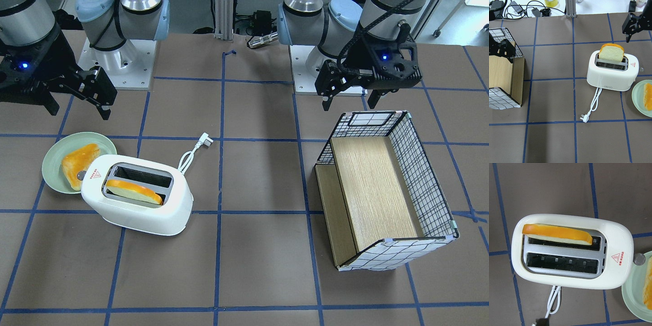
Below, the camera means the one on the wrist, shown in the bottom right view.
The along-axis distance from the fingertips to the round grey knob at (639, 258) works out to 19 centimeters.
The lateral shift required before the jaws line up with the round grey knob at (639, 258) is 8 centimeters right.
